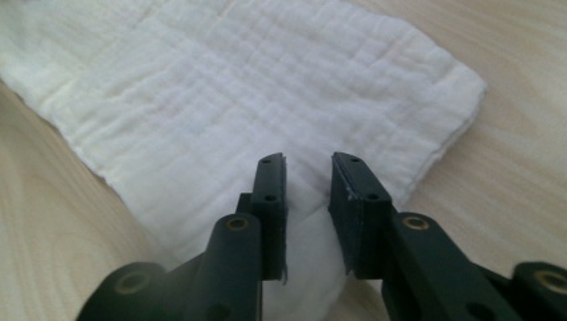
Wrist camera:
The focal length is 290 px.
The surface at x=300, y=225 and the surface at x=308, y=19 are 0.115 metres apart.
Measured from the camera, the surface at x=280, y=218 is 0.074 metres away.
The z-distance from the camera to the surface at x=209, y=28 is 0.165 metres.
